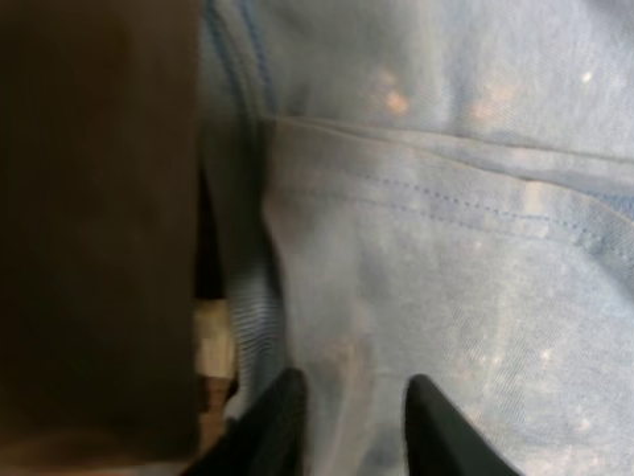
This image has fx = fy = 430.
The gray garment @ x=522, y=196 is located 0.066 m from the end effector's fingertips.
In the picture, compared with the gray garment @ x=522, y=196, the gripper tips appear lower.
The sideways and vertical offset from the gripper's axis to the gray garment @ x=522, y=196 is 0.044 m to the right and 0.033 m up.
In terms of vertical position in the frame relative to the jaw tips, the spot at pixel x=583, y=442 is further down.
